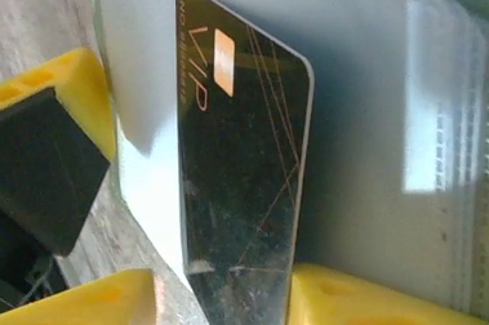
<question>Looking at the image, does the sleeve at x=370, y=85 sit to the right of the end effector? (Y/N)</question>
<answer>Y</answer>
